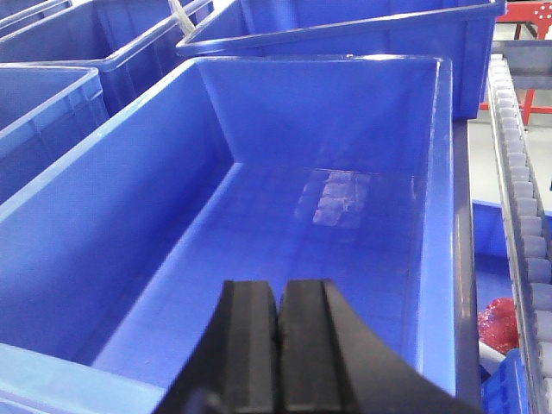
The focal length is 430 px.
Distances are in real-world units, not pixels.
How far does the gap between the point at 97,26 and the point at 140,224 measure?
742 mm

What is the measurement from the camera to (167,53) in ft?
2.59

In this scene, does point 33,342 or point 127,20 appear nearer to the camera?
point 33,342

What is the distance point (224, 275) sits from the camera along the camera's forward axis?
1.628 feet

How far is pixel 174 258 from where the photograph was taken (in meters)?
0.53

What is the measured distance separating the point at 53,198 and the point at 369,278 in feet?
1.07

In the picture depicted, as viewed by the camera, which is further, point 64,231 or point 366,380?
point 64,231

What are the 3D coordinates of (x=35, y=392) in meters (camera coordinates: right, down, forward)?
(-0.123, 0.102, 0.221)

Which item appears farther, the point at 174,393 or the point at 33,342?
the point at 33,342

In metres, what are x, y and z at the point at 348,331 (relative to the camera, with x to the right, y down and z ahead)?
(0.015, 0.029, 0.089)

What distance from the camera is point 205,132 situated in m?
0.64

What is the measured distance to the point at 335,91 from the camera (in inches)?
22.49

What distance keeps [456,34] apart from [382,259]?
338mm

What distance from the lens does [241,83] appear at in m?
0.61

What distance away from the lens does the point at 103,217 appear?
454 mm

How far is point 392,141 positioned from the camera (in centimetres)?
58.5

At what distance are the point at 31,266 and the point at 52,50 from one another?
724 mm

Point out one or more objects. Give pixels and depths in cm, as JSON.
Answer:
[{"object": "long blue crate", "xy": [103, 241], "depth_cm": 45.8}]
